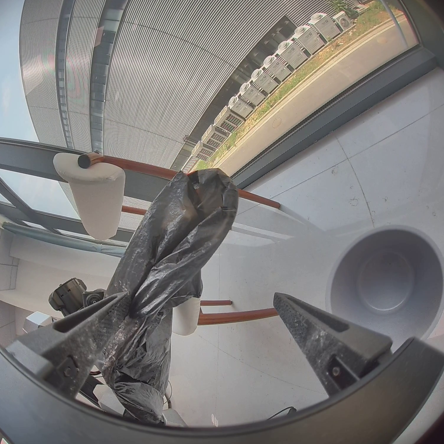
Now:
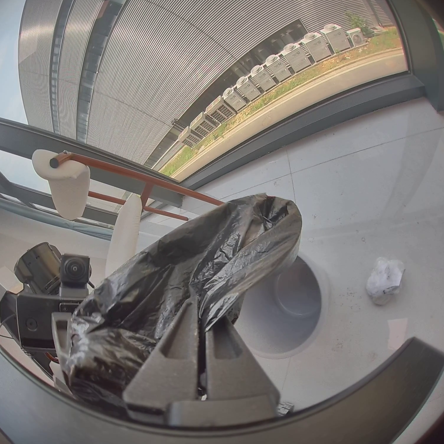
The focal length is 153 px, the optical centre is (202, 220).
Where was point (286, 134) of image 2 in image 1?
[300, 134]
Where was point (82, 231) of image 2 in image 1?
[108, 254]
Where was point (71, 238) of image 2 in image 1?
[99, 262]
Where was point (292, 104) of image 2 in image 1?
[300, 103]
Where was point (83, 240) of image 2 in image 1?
[110, 262]
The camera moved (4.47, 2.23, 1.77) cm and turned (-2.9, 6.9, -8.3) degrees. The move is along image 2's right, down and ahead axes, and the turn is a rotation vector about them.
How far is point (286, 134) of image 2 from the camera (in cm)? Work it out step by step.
Match in image 1: (300, 134)
Lens distortion: too large to triangulate
Depth by eye: about 49.3 cm
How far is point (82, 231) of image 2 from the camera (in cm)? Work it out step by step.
Match in image 1: (108, 254)
Lens distortion: too large to triangulate
Depth by eye: about 224.8 cm
